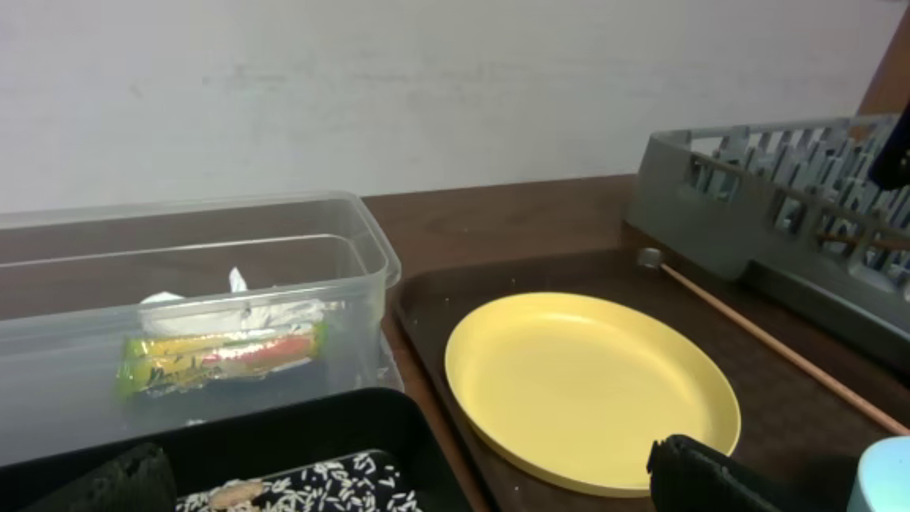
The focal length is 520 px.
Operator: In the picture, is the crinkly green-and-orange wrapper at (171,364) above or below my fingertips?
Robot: Above
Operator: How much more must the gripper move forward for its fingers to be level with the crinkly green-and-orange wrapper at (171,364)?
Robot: Approx. 143 millimetres
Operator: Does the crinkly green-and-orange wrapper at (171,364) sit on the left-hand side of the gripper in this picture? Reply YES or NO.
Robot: YES
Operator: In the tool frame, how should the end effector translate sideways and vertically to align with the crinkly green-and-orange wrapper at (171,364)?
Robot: Left 119 millimetres; down 77 millimetres
